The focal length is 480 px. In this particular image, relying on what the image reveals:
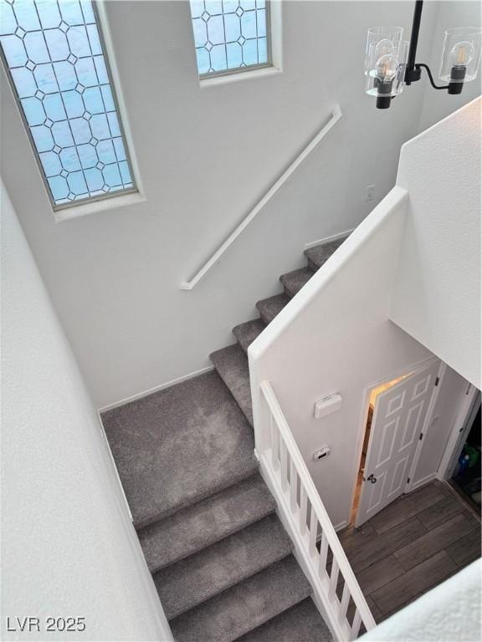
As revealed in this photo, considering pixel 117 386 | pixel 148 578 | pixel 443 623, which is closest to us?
pixel 443 623

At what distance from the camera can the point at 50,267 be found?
3670 millimetres

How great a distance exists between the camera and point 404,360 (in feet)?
14.1

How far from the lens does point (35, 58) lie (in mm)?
3121

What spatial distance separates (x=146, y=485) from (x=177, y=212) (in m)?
2.26

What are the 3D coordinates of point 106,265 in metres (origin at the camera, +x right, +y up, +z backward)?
(-1.07, 0.44, -3.87)

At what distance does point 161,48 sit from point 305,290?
190cm

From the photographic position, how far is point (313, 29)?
374 centimetres

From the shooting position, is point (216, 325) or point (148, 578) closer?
point (148, 578)

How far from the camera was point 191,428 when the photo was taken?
443 centimetres

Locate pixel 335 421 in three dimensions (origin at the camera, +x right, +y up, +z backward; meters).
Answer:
(0.82, -0.88, -4.21)

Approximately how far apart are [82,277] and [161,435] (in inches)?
62.2

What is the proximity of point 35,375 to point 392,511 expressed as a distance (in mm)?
5250

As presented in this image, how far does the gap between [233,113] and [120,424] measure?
2.87m

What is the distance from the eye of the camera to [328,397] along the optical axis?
3.95 metres

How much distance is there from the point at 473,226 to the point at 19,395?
2.59 metres

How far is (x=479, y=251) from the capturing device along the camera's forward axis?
2771 mm

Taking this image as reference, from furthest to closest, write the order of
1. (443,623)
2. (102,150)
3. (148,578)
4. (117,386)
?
(117,386)
(102,150)
(148,578)
(443,623)

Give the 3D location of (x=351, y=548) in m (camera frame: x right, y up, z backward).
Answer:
(1.19, -2.45, -5.20)

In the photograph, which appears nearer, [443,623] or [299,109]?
[443,623]

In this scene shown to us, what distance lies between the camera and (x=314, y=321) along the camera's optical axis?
339 cm

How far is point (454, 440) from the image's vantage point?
5488 mm

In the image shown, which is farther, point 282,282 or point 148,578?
point 282,282
